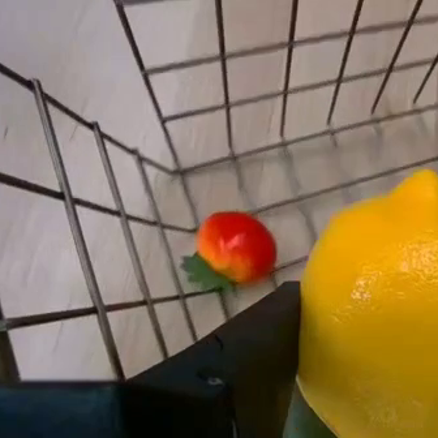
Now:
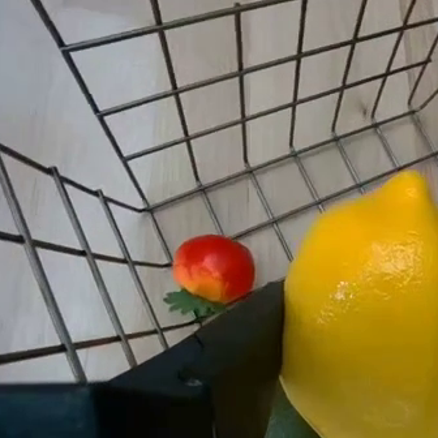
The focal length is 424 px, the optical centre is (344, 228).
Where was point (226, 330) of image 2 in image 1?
on the gripper
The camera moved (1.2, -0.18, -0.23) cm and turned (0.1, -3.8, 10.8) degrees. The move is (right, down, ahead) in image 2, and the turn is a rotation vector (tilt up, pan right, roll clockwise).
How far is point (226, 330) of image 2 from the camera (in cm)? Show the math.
Same point in image 1: it moves with the camera, so can't triangulate
Depth by eye: about 7.5 cm
